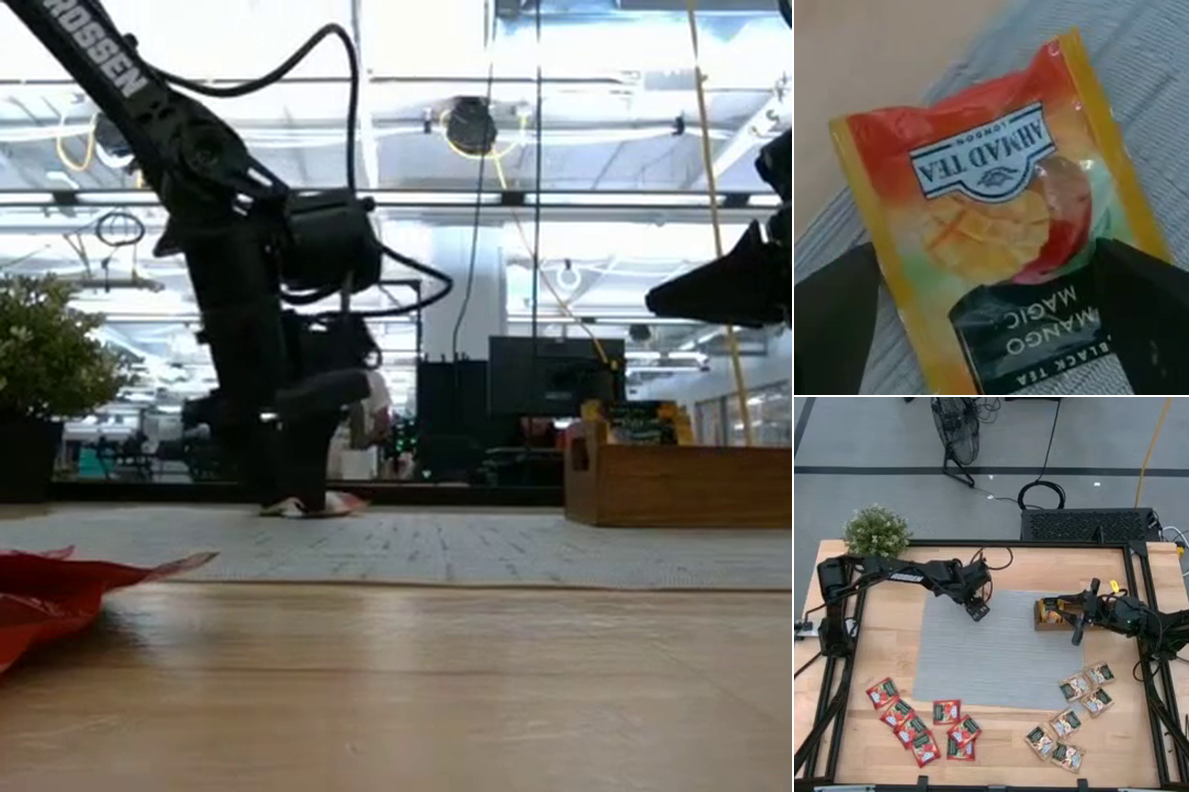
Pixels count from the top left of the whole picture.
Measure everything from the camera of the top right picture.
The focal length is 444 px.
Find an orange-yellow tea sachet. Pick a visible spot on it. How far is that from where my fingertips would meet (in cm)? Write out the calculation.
Where the fingertips would meet: at (982, 252), depth ≈ 11.0 cm
Orange-yellow tea sachet: at (992, 197), depth ≈ 9.2 cm
Ahead = object depth - fingertip depth = 9.2 - 11.0 = -1.8 cm
Right of the fingertips ≈ 0.1 cm
Down from the fingertips ≈ -1.4 cm
Total distance = √(ahead² + right² + down²) = √((-1.8)² + 0.1² + (-1.4)²) = 2.3 cm
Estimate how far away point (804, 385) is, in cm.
6.3
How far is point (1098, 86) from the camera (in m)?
0.094
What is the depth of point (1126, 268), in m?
0.088
